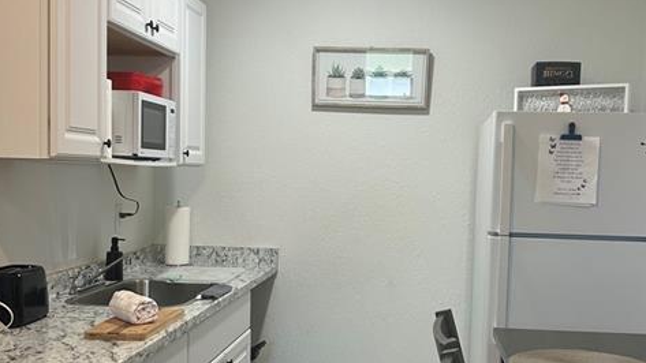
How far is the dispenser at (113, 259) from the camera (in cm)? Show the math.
Edges: (113, 236), (113, 282)
Real span ≈ 20.2 cm
Span in pixels = 282 - 236 = 46 px
Focal length ≈ 790 px
Depth = focal length · real span / span in pixels = 790 · 20.2 / 46 = 346.9 cm
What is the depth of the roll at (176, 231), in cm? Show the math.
Edges: (180, 204), (176, 266)
Real span ≈ 31.2 cm
Span in pixels = √((180 - 176)² + (266 - 204)²) = 62 px
Depth = focal length · real span / span in pixels = 790 · 31.2 / 62 = 397.5 cm
